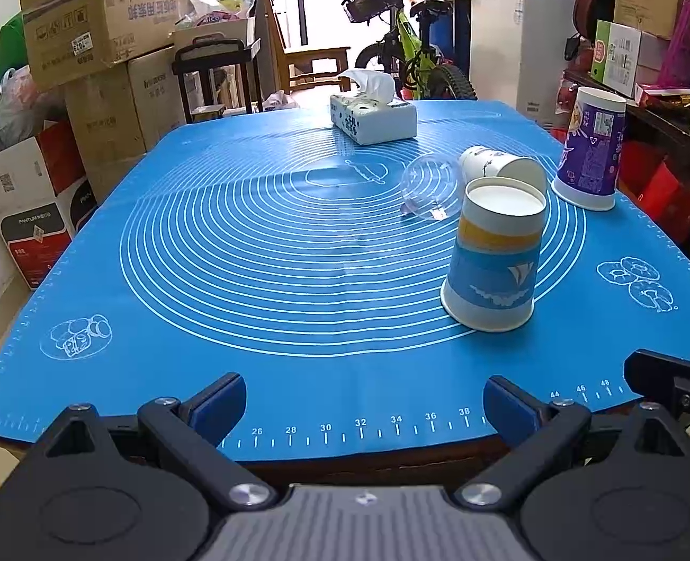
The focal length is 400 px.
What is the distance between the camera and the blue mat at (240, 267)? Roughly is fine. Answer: 33 cm
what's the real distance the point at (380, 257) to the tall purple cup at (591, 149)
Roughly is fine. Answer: 25 cm
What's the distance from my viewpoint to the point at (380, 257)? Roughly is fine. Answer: 32 cm
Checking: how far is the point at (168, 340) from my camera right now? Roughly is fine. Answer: 27 cm
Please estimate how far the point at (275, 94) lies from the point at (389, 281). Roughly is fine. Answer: 177 cm
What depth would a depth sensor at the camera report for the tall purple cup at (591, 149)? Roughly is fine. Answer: 34 cm
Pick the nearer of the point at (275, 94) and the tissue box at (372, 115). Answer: the tissue box at (372, 115)
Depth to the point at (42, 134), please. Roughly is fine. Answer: 78 cm
